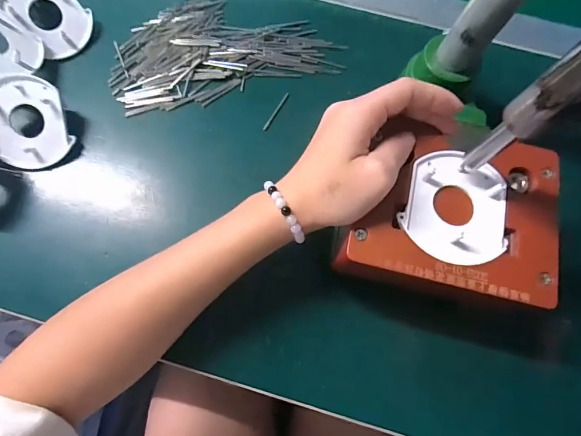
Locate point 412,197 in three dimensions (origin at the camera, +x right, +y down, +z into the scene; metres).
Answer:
(0.073, -0.012, 0.226)

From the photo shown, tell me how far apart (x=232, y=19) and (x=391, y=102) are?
206 millimetres

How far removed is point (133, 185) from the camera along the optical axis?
0.279 metres

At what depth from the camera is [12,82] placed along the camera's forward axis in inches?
10.10

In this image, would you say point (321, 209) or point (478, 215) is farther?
point (478, 215)

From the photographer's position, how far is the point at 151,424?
42.8 centimetres

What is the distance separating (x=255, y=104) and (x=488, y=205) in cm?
19.5

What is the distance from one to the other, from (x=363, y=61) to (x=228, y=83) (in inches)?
4.93

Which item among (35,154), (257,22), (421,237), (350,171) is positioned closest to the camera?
(350,171)

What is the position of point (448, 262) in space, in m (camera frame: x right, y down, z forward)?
(0.090, 0.025, 0.214)

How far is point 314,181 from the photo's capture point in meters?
0.205

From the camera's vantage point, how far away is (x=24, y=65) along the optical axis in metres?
0.278

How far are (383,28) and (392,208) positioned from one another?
220mm

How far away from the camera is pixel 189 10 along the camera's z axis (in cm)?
33.1

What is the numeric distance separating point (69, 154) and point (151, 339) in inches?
6.96

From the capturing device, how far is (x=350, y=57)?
33.5cm

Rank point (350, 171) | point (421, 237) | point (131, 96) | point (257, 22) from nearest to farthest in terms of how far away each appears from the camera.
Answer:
point (350, 171) → point (421, 237) → point (131, 96) → point (257, 22)

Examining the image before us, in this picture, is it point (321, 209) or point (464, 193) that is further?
point (464, 193)

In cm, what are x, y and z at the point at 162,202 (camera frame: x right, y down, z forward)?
(-10.3, -1.3, 27.9)

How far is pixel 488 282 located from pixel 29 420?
25.5cm

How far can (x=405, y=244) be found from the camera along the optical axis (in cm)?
21.6

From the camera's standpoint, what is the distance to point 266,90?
1.032 ft

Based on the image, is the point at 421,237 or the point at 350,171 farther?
the point at 421,237
